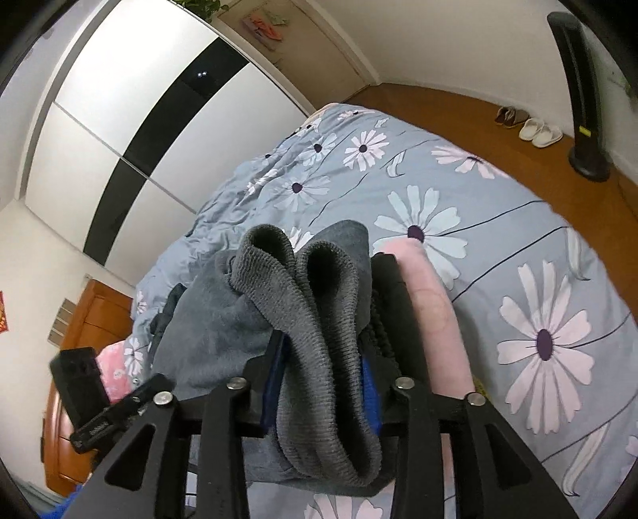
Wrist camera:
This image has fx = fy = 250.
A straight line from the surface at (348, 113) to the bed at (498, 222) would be 29in long.
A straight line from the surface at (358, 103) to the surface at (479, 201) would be 102in long.
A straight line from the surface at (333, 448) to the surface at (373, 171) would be 21in long.
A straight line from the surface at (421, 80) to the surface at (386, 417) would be 96in long.
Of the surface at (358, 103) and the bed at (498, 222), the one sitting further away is the surface at (358, 103).
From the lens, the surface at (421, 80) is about 60in away.
